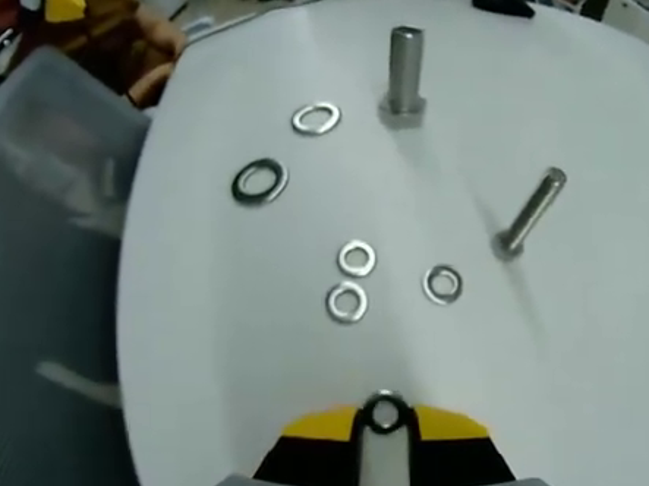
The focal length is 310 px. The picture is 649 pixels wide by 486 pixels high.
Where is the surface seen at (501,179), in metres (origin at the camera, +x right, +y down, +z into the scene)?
(0.104, -0.041, 0.163)

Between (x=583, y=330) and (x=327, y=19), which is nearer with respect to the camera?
(x=583, y=330)

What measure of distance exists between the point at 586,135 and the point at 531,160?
0.274ft

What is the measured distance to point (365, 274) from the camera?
14.7cm

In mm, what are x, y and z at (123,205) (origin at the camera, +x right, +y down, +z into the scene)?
(-176, -36, 229)

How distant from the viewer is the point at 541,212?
0.104 meters

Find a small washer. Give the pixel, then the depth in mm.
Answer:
[386, 400], 117 mm

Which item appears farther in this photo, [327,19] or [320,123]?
[327,19]

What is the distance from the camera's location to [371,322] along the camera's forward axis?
0.135m

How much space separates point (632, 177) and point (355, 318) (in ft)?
0.797

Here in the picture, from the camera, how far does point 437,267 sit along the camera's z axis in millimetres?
142

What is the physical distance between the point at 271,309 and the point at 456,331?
87 millimetres

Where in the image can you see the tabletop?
(627, 91)

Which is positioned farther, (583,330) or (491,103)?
(491,103)

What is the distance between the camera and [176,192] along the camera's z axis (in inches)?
7.81

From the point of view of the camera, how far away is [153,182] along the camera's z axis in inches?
8.27

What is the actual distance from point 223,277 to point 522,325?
0.153 meters

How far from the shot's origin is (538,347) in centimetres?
11.4

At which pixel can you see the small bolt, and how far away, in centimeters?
(531,212), 10.7 centimeters

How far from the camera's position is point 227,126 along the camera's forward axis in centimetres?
22.4
